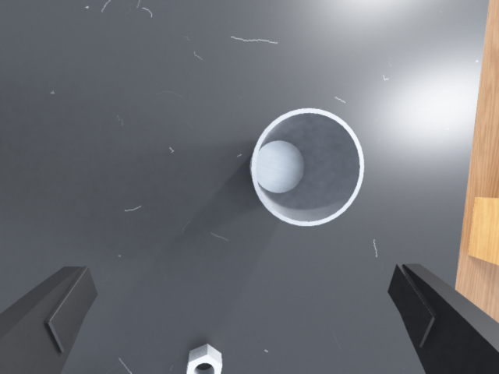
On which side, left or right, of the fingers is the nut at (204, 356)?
Left.
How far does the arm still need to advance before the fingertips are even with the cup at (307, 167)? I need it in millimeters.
Approximately 189 mm.
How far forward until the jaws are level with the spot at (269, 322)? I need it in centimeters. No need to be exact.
Around 13 cm forward.
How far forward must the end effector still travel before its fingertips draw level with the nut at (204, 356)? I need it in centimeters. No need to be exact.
Around 10 cm forward.
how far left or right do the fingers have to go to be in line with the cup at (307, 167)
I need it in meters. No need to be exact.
That's 0.06 m right.
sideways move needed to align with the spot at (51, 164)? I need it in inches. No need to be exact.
7 in left or so.
